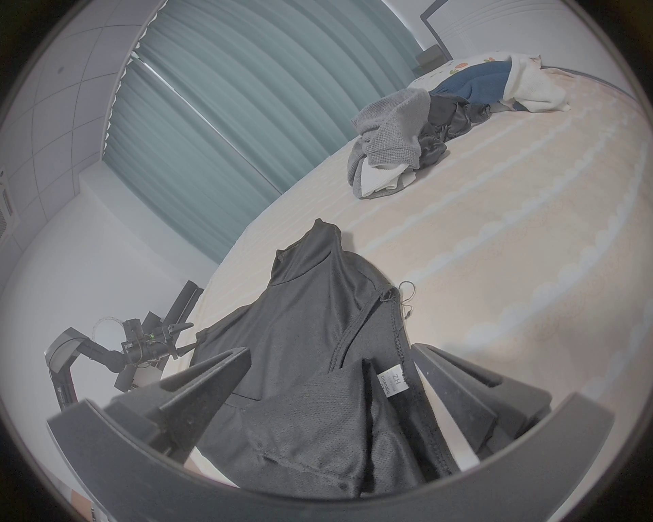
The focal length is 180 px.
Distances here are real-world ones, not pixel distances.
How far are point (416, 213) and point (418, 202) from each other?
2.2 cm

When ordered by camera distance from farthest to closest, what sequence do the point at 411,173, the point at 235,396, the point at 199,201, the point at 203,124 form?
1. the point at 199,201
2. the point at 203,124
3. the point at 411,173
4. the point at 235,396

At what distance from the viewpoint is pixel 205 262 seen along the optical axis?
7.433 feet

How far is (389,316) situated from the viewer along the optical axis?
0.15 metres

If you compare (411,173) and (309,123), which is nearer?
(411,173)

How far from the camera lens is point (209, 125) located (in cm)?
114.3

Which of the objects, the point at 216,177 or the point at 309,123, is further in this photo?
the point at 216,177

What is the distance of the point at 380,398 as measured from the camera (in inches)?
4.20

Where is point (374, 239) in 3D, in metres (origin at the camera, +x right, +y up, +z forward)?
(0.067, 0.031, 0.235)

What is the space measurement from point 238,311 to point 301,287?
0.670 ft

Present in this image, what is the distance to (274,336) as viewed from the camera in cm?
23.7

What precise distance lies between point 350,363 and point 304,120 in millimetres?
1573

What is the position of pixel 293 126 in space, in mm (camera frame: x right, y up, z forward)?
(-256, 1080, 1187)

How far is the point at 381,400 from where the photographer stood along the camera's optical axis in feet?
0.34

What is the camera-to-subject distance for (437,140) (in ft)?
0.76

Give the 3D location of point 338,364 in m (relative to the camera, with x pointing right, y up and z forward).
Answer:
(0.012, -0.096, 0.150)

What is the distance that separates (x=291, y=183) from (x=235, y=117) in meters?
0.77

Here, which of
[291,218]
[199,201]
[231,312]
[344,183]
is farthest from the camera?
[199,201]

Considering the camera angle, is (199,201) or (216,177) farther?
(199,201)

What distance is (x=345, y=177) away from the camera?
1.651 feet

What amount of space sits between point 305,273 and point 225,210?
195.6 cm

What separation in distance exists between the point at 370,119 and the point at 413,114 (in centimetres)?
8.2

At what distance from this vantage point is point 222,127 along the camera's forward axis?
117.4 centimetres
